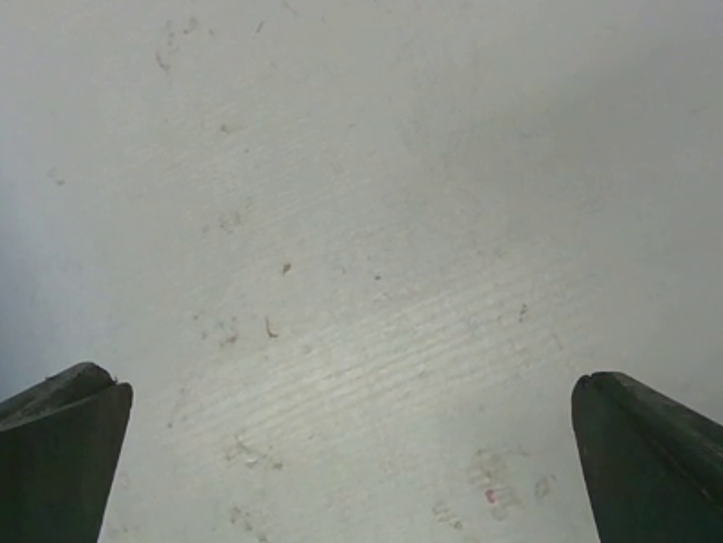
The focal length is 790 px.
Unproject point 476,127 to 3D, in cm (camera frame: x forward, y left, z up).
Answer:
(33.1, -4.9, 6.1)

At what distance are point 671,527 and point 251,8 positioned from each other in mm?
323

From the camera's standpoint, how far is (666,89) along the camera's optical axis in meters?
0.310

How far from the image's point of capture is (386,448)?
12.89 inches

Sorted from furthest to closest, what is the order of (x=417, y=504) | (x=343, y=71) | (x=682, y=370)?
1. (x=343, y=71)
2. (x=417, y=504)
3. (x=682, y=370)

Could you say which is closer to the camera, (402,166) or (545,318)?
(545,318)

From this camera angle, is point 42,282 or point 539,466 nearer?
point 539,466

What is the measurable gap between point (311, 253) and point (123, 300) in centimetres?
9.7

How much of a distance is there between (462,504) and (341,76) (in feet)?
0.629

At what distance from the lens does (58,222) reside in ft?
1.279

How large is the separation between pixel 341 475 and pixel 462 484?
0.052m

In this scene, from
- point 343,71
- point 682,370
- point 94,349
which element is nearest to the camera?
point 682,370

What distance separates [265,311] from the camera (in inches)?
13.81

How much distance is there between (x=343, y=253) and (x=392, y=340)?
0.143 feet

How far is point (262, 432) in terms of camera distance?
1.131 feet

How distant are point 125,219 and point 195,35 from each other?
0.095m

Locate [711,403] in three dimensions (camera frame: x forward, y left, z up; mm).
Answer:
(292, -131, -50)

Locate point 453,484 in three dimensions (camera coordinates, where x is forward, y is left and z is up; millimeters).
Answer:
(317, -37, -87)

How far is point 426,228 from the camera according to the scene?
0.333 m

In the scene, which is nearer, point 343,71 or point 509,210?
point 509,210

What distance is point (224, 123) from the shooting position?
1.207ft

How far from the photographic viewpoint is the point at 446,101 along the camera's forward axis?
33.7cm

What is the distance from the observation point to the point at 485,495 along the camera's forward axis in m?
0.313
